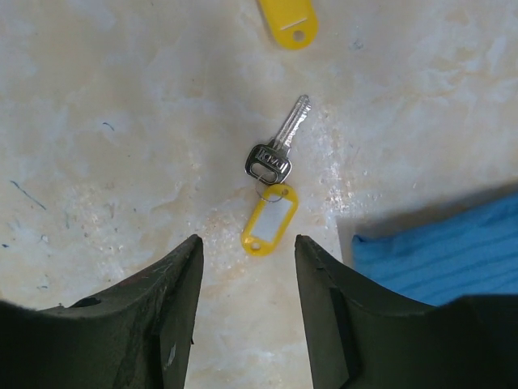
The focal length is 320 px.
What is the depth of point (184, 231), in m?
0.193
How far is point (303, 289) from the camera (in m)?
0.125
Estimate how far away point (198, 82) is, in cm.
16.7
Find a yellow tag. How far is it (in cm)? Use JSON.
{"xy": [292, 20], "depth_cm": 15.0}
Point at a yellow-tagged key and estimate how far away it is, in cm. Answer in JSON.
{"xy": [272, 215], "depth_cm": 19.0}
